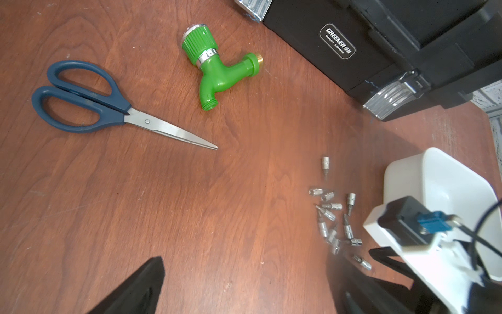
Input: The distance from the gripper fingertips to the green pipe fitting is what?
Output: 18.9 cm
